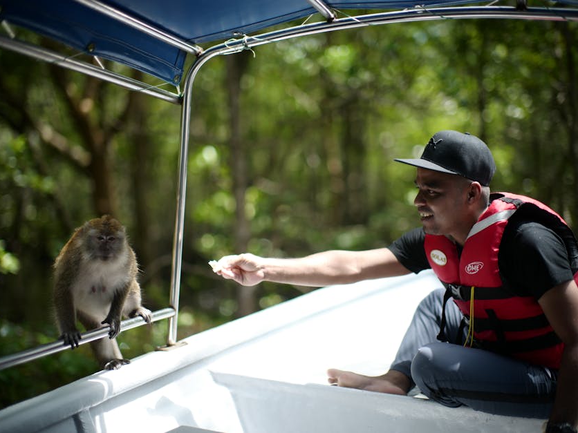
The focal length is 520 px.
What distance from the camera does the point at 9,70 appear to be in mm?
7341

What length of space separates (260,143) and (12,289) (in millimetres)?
4310

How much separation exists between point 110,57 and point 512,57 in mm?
6731

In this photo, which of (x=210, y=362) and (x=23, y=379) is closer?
(x=210, y=362)

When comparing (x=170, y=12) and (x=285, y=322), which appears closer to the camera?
(x=170, y=12)

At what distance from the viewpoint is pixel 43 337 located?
188 inches

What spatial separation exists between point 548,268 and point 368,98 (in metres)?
7.00

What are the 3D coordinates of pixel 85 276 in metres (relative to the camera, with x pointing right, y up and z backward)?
(-0.85, -0.25, -2.15)

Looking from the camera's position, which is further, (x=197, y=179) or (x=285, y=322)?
(x=197, y=179)

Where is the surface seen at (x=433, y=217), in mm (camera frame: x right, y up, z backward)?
(554, -3, -1997)

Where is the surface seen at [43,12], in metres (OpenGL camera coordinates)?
(-0.78, 0.65, -1.64)

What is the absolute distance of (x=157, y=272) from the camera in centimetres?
992

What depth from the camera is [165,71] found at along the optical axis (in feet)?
7.47

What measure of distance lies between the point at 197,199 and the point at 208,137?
23.9 ft

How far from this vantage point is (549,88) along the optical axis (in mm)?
6807

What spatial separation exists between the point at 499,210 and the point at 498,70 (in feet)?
21.0

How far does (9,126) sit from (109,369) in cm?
552

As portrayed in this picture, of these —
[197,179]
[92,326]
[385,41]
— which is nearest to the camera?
[92,326]

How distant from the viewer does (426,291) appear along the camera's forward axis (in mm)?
3692

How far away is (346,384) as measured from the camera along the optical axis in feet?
7.29

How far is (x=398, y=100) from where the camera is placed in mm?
8629

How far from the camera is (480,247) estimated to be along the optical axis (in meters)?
1.90

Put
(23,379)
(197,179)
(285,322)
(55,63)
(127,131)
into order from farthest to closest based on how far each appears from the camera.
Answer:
(197,179), (127,131), (23,379), (285,322), (55,63)
